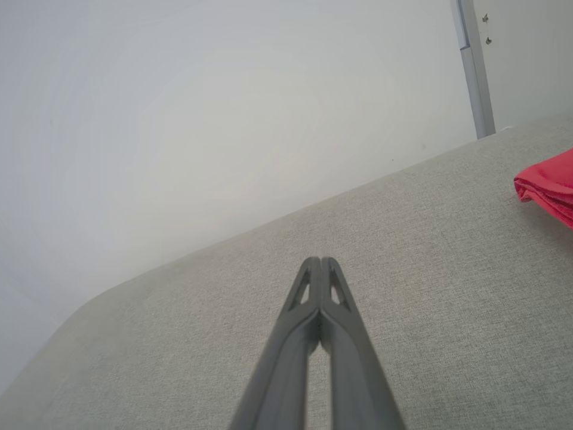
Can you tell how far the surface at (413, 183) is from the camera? 14.5 in.
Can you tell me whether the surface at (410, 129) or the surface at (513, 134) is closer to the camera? The surface at (513, 134).
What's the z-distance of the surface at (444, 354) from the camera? 7.0 in.
